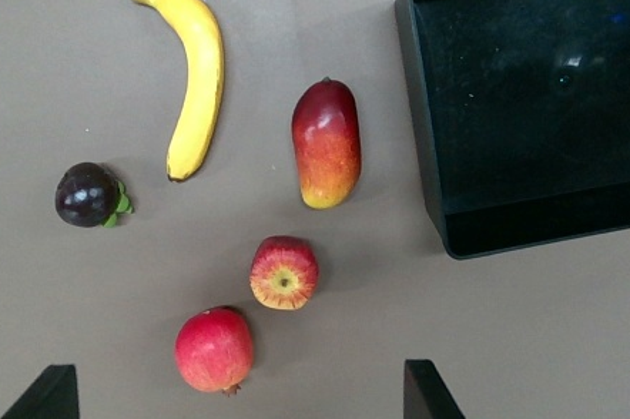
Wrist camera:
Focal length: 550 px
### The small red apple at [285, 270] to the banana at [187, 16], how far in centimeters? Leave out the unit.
25.2

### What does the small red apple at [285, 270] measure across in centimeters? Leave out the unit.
6.2

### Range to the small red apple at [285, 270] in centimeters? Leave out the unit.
51.2

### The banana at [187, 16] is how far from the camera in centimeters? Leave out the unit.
51.2

